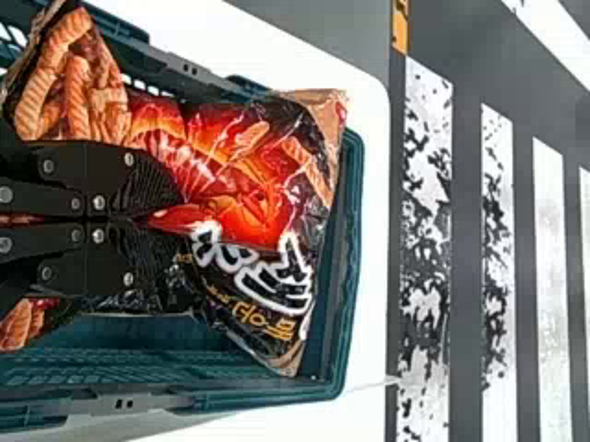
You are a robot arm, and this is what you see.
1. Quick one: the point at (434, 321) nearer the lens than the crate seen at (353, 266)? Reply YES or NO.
NO
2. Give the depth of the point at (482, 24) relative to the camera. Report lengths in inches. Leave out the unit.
95.4
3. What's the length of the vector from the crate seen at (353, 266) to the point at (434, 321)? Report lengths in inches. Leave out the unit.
67.3
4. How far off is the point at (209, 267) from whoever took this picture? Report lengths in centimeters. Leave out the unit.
26.1
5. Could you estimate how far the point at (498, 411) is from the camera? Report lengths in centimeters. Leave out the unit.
220.1
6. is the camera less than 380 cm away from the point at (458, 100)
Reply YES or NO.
YES
